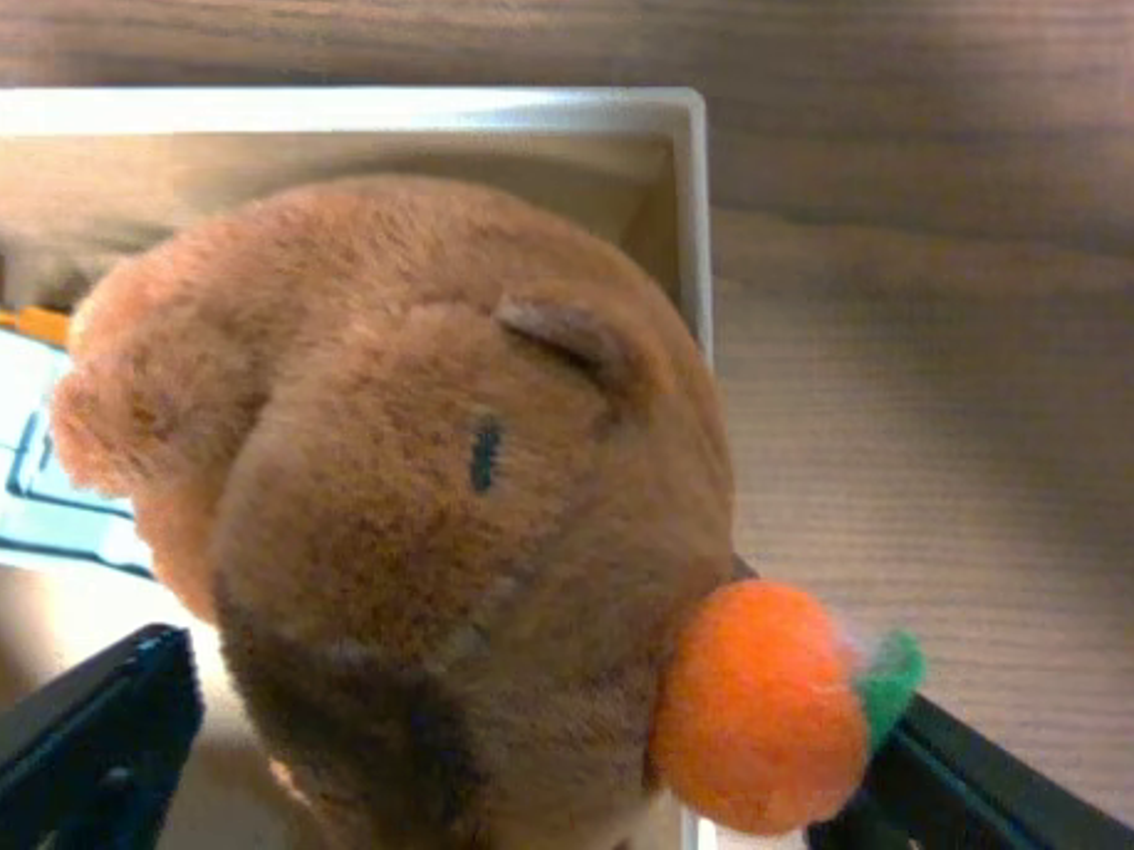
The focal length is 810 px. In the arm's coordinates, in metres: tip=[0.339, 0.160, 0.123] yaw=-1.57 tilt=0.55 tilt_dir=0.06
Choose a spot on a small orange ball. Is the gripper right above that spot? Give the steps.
Small orange ball: pixel (763, 734)
Spot straight below the gripper: (481, 695)
Gap right in the image ~ 0.027 m
Gap up in the image ~ 0.002 m
Image right, in the arm's axes = (cos(yaw), sin(yaw)) = (cos(-1.57), sin(-1.57)) = (0.001, -1.000)
Image up, in the arm's axes = (-sin(yaw), cos(yaw)) = (1.000, 0.001)
Move = gap right * image right + gap up * image up = 0.027 * (0.001, -1.000) + 0.002 * (1.000, 0.001) = (0.002, -0.027) m
New position = tip + move = (0.339, 0.160) + (0.002, -0.027) = (0.341, 0.133) m
Distance to move = sqrt(0.002**2 + (-0.027)**2) = 0.027 m
Lined up (within 0.02 m)? 0.027 >= 0.02, so no
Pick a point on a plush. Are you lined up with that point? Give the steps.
Plush: pixel (387, 405)
Spot straight below the gripper: (481, 695)
Gap right in the image ~ -0.010 m
Gap up in the image ~ 0.033 m
Image right, in the arm's axes = (cos(yaw), sin(yaw)) = (cos(-1.57), sin(-1.57)) = (0.001, -1.000)
Image up, in the arm's axes = (-sin(yaw), cos(yaw)) = (1.000, 0.001)
Move = gap right * image right + gap up * image up = -0.010 * (0.001, -1.000) + 0.033 * (1.000, 0.001) = (0.033, 0.010) m
New position = tip + move = (0.339, 0.160) + (0.033, 0.010) = (0.372, 0.170) m
Distance to move = sqrt(0.033**2 + 0.010**2) = 0.034 m
Lined up (within 0.02 m)? 0.034 >= 0.02, so no
